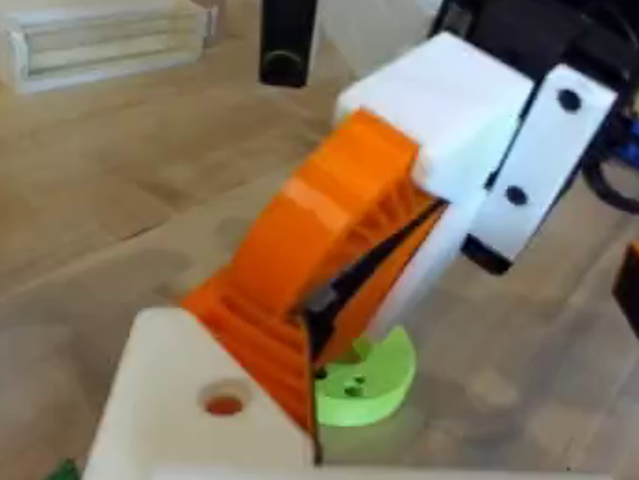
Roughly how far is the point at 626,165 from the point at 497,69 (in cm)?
56.6

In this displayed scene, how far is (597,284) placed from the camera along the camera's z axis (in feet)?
1.670

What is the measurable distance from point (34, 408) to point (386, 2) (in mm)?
245

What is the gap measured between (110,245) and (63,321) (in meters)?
0.071

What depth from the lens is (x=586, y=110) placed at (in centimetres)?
19.8

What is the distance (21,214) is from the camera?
42.7cm

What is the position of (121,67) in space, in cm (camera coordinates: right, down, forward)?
(-17.8, -15.5, 60.2)

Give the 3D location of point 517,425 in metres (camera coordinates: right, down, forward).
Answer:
(0.111, 0.104, 0.381)

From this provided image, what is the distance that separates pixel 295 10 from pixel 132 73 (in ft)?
1.080

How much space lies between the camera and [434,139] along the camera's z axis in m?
0.159

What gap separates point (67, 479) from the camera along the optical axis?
10.57 inches

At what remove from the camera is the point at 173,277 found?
0.414 m

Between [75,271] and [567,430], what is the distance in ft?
0.984

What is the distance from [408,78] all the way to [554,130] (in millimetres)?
58

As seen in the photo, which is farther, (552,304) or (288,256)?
(552,304)

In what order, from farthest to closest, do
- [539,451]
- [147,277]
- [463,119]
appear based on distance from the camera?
[147,277] > [539,451] > [463,119]

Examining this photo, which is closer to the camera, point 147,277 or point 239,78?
point 147,277

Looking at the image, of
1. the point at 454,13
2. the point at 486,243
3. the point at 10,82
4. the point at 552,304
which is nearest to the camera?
the point at 454,13

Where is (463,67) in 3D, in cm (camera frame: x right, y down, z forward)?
(4.0, -4.7, 18.5)

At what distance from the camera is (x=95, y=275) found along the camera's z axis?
0.400m

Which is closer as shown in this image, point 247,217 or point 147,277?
point 147,277

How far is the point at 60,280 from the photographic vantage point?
39.0 centimetres

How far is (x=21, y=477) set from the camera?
293 mm
